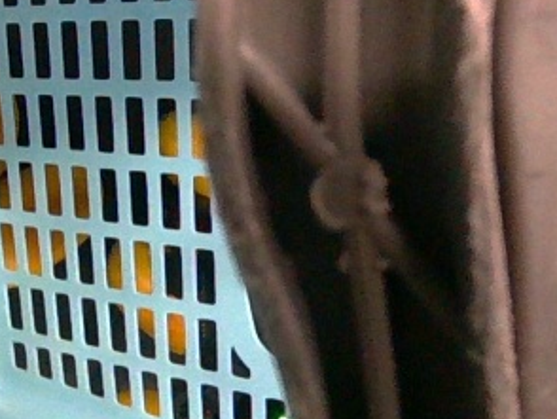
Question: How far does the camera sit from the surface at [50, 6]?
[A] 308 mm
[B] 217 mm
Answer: A

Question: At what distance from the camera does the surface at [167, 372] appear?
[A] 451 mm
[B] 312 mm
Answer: B

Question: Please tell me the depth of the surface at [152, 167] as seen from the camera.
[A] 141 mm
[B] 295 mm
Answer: B

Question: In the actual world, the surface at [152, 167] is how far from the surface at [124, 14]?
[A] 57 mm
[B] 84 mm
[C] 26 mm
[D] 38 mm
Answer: A

